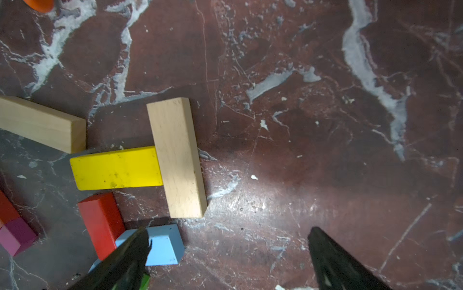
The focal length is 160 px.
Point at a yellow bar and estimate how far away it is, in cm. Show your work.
Location: (123, 168)
Edges: (113, 151), (118, 188)
Span in the image = √((118 - 113)² + (188 - 151)²) = 37 px
Real span ≈ 3.1 cm
Distance = focal length · real span / span in the image = 160 · 3.1 / 37 = 13.4 cm
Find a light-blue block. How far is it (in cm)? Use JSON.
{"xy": [167, 249], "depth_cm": 14.5}
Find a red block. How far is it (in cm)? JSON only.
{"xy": [98, 208], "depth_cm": 15.3}
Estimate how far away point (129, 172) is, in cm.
13.9
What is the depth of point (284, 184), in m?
0.13
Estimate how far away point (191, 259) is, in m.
0.16
